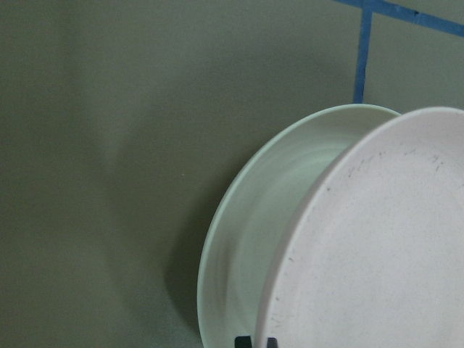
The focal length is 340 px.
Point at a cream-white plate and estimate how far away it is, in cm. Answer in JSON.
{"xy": [254, 239], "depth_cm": 21.9}
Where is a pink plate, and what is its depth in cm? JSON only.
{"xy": [377, 246], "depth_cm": 19.3}
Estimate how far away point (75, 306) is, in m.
0.19
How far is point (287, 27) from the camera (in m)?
0.22
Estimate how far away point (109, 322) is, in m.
0.20
